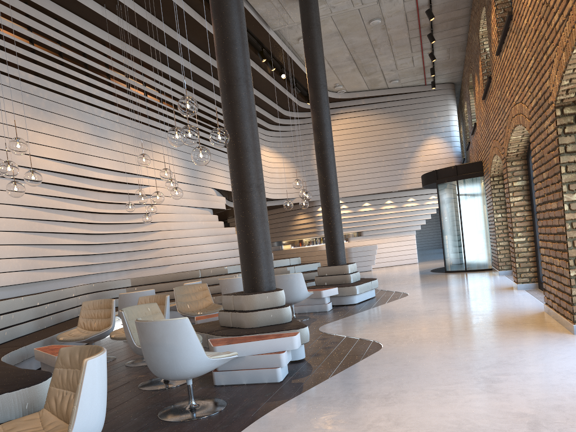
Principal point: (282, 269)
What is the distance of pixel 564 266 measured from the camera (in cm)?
499

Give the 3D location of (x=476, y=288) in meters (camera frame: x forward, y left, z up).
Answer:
(9.33, -3.66, -0.35)

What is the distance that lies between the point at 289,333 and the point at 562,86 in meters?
3.36

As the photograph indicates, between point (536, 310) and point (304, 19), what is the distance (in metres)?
6.81

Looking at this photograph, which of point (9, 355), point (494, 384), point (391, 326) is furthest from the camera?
point (391, 326)

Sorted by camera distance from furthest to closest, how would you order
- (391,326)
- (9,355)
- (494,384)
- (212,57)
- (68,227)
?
1. (212,57)
2. (68,227)
3. (391,326)
4. (9,355)
5. (494,384)

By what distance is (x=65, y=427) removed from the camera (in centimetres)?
258

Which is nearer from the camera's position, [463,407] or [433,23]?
[463,407]

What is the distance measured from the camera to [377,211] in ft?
60.1

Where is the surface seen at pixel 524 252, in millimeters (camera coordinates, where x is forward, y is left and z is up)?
(8385, -4096, 284)

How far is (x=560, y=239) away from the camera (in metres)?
5.06

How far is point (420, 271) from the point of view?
1468cm

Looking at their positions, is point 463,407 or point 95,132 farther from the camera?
point 95,132

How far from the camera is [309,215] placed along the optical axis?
59.8ft

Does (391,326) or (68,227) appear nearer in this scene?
(391,326)

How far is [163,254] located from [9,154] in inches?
155

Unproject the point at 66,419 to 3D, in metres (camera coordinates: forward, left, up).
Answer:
(2.63, 1.15, -0.80)

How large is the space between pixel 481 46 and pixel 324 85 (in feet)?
12.3

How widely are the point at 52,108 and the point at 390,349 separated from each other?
614cm

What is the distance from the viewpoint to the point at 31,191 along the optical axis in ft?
23.2

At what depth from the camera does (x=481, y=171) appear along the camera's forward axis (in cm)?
1250

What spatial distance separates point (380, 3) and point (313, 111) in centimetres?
321

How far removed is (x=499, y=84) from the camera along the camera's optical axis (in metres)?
8.19
